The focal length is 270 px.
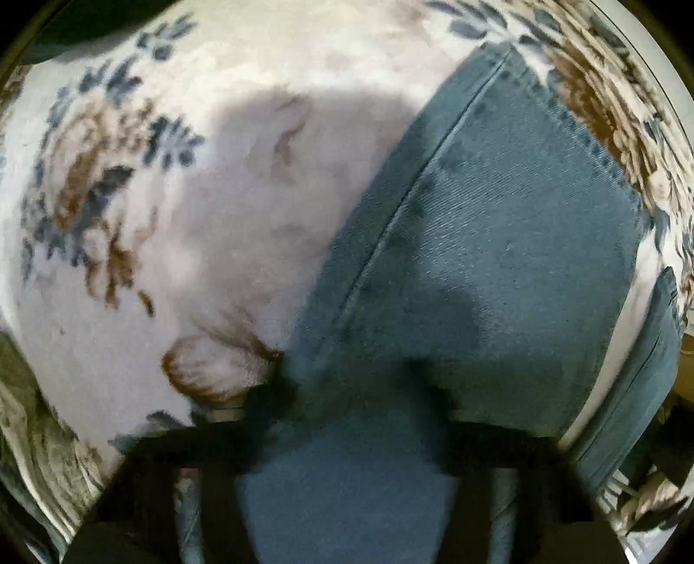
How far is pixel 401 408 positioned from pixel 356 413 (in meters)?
0.018

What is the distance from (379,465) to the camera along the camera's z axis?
101mm

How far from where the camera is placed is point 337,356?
9.7cm

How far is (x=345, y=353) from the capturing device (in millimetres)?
97

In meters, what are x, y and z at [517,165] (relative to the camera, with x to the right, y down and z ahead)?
(0.065, -0.050, 0.077)

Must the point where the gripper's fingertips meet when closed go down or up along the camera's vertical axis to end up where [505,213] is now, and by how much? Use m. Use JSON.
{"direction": "up", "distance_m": 0.067}

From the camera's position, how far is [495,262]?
3.36 inches

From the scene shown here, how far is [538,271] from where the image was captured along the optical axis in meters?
0.084

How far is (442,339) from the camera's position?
9.2 cm

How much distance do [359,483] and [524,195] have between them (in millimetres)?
143

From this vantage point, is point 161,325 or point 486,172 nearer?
point 486,172

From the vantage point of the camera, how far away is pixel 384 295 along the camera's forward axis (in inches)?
3.59

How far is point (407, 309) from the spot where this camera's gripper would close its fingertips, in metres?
0.053

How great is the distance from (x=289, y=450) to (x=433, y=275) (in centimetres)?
9.5

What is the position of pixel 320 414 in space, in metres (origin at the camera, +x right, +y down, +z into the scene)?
(-0.010, 0.047, 0.101)

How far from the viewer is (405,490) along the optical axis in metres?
0.102

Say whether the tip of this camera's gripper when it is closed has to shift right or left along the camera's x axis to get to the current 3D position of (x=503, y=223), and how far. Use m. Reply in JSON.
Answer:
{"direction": "right", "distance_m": 0.056}

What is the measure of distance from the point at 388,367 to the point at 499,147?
0.309 feet

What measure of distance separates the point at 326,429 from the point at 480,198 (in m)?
0.107

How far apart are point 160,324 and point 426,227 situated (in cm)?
12.7

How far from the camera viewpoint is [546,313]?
8.6cm

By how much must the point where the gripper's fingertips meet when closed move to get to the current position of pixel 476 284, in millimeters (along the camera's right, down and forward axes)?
(45, -41, -42)

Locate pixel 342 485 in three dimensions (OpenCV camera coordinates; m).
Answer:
(-0.002, 0.090, 0.105)
